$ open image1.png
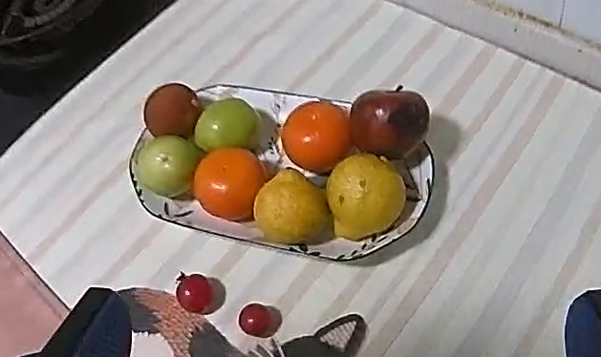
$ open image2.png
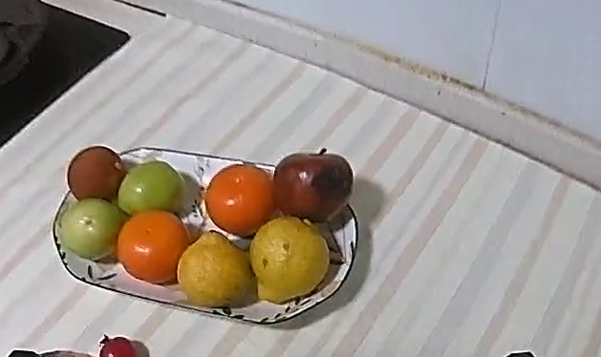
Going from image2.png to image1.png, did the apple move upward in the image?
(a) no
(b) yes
(b) yes

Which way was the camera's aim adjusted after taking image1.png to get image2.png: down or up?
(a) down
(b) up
(b) up

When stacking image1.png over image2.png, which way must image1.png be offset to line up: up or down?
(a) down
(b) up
(a) down

